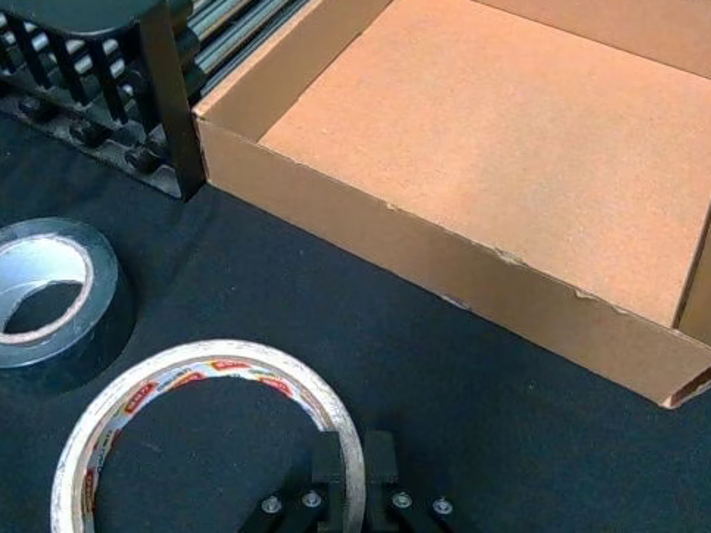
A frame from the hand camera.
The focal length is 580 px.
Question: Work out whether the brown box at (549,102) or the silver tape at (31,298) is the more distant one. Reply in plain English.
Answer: Farther: the brown box

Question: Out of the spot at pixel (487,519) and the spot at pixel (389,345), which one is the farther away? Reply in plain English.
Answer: I'd go with the spot at pixel (389,345).

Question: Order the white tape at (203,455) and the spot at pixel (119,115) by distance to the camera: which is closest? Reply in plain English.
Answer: Looks like the white tape at (203,455).

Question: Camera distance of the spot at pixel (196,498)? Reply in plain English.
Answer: It's roughly 0.175m from the lens.

